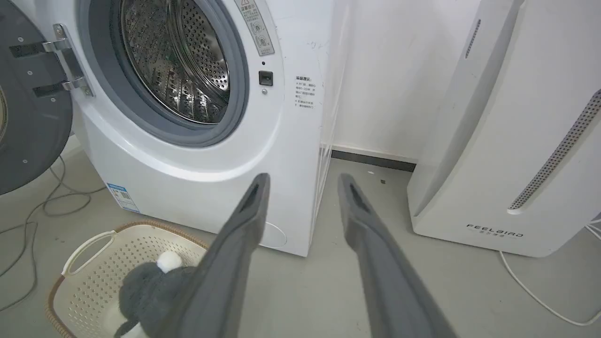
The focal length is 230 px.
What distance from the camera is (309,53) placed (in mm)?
314

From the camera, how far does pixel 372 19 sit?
691 millimetres

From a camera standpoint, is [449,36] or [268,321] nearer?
[268,321]

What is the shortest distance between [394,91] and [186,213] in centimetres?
76.9

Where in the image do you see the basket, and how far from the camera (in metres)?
[94, 263], 0.477 metres

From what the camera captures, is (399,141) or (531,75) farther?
(399,141)

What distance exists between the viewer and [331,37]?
300mm

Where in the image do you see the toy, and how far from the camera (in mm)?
(150,291), 457 mm

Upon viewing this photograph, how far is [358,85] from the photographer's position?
2.687 ft

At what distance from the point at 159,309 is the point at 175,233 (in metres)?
0.157

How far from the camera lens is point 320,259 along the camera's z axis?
0.650 meters

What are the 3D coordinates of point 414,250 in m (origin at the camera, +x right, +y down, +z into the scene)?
(0.344, 0.252, 0.681)

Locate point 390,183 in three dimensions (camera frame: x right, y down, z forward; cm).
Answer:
(36.9, 6.9, 92.5)

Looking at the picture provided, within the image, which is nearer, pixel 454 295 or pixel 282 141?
pixel 282 141

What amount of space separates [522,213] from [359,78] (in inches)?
23.68

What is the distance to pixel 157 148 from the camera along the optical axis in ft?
1.767

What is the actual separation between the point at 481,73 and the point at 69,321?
91.3 cm

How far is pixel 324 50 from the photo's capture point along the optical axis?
0.307 metres

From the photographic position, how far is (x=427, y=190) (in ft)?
2.110
